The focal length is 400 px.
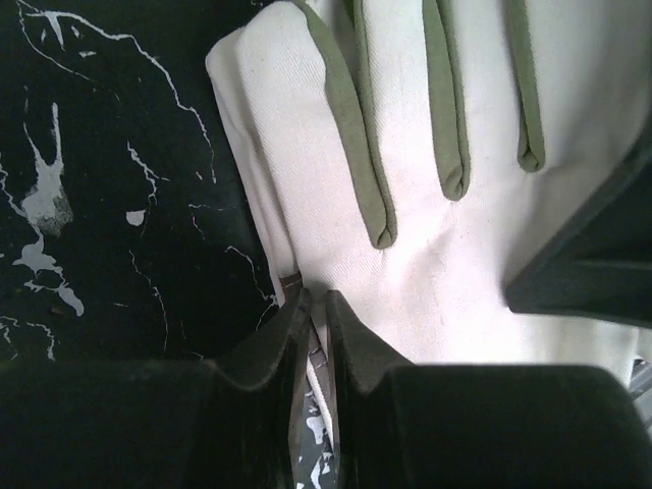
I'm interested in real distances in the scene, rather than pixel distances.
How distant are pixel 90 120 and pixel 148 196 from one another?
0.090ft

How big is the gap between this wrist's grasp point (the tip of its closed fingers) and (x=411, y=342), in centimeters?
4.4

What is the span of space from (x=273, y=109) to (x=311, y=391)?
11.0cm

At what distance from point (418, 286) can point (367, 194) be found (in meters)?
0.04

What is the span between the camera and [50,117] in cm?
11.6

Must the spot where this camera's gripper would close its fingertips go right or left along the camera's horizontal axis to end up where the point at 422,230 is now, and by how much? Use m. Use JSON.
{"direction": "right", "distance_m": 0.040}

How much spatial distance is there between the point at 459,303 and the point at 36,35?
0.17 metres

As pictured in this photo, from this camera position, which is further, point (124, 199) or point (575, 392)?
point (124, 199)

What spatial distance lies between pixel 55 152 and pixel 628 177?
0.573ft

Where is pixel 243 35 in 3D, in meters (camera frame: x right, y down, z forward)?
(-0.022, -0.062, 0.115)

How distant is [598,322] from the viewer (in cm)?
19.8

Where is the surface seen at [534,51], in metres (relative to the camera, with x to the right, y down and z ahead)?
(0.082, -0.074, 0.149)

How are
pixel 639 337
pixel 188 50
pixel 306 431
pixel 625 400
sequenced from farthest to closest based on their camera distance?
1. pixel 639 337
2. pixel 306 431
3. pixel 188 50
4. pixel 625 400

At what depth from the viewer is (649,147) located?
0.12 m

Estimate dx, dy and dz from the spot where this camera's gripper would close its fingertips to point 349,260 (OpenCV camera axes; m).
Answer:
(0.012, -0.014, -0.005)

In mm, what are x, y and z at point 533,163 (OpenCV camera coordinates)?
(88, -34, 161)

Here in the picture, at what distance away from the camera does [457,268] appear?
0.16 meters

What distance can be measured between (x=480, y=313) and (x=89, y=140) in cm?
15.8

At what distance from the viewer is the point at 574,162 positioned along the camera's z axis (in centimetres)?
16.5

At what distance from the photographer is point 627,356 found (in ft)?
0.69

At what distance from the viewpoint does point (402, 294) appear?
155mm

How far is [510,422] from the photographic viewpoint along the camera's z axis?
3.1 centimetres

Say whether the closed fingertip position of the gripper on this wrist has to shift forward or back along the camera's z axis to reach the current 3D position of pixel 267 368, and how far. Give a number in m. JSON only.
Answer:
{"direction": "back", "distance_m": 0.072}

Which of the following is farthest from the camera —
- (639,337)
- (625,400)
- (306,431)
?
(639,337)

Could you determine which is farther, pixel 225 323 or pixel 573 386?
pixel 225 323

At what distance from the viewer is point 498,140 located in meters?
0.15

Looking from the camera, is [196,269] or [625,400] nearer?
[625,400]
